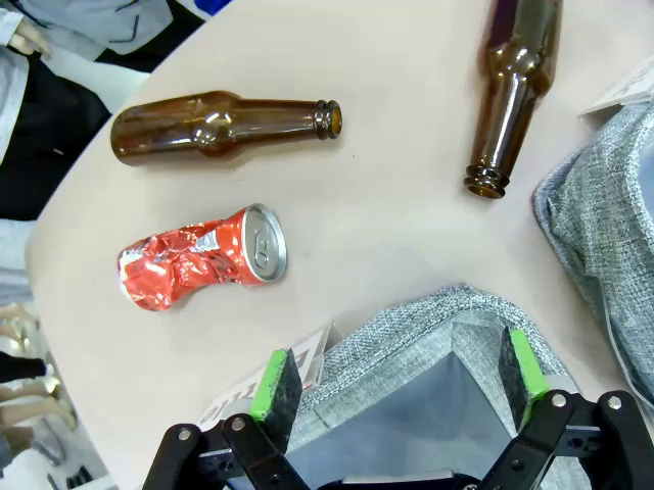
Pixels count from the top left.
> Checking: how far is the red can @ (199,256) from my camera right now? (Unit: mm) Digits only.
238
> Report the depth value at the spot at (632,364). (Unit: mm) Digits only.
151
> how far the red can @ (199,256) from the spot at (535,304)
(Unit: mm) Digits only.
224
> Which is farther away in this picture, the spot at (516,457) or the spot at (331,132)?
spot at (331,132)
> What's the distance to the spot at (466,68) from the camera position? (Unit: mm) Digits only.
238
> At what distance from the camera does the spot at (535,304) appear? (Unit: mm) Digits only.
212
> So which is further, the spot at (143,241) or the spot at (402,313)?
spot at (143,241)
